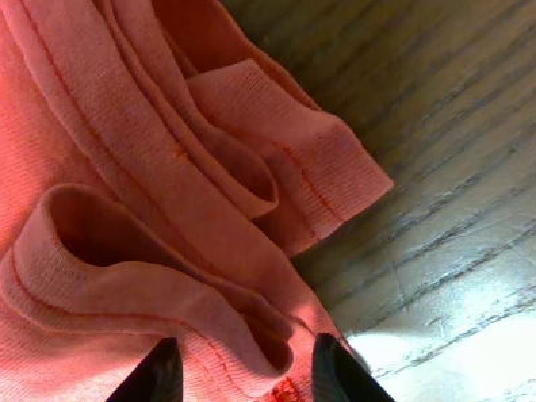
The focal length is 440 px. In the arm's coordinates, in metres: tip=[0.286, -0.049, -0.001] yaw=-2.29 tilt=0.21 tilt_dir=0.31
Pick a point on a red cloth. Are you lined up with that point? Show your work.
Red cloth: at (60, 77)
Going straight down, the gripper lands at: (243, 371)
Gap right in the picture ≈ -0.030 m
Gap up in the picture ≈ 0.062 m
Picture right, in the arm's axes = (cos(yaw), sin(yaw)) = (cos(-2.29), sin(-2.29)) = (-0.659, -0.752)
Picture up, in the arm's axes = (-sin(yaw), cos(yaw)) = (0.752, -0.659)
Move = gap right × picture right + gap up × picture up = -0.030 × (-0.659, -0.752) + 0.062 × (0.752, -0.659) = (0.066, -0.018) m
New position = tip + move = (0.286, -0.049) + (0.066, -0.018) = (0.352, -0.067) m
Length of the move = √(0.066² + (-0.018)²) = 0.068 m
Lined up (within 0.02 m)? 0.068 ≥ 0.02, so no
